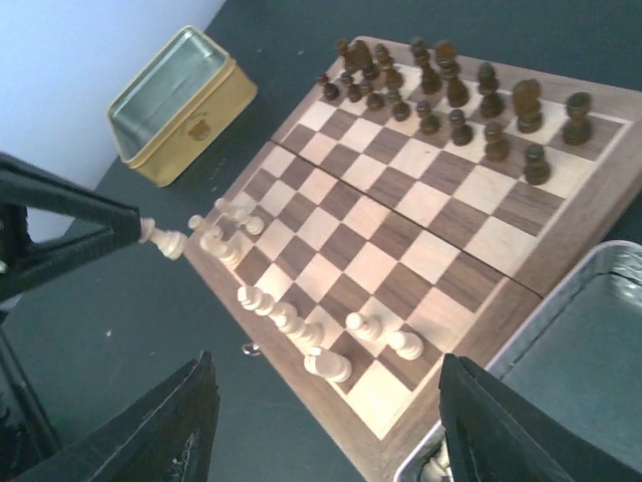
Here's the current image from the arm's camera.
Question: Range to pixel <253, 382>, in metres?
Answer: 0.316 metres

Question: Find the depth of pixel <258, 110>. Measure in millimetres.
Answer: 480 millimetres

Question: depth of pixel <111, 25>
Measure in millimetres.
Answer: 630 millimetres

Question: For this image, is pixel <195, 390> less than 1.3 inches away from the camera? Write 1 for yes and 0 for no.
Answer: 0

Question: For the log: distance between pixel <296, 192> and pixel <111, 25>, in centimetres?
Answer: 52.2 centimetres

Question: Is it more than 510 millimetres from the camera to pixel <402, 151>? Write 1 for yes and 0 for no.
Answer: 0

